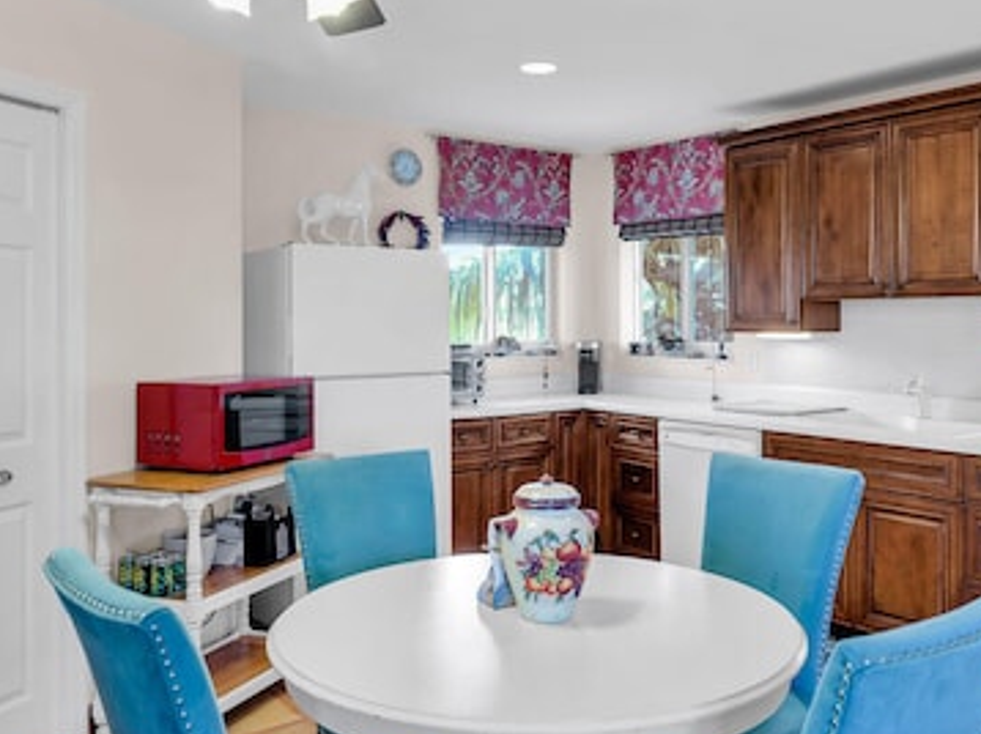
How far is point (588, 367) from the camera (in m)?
5.605
